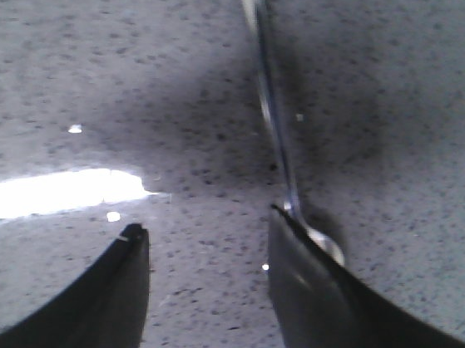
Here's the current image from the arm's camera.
### How much does the wrist need to advance for the fingertips to be even with the spoon in millimeters? Digits only.
77

### Should you shift left or right to be lined up with the spoon?
right

### Relative to the claw's center line in the wrist camera, how far up or down is the spoon in millimeters? Digits only. Use signs: + is up.
54

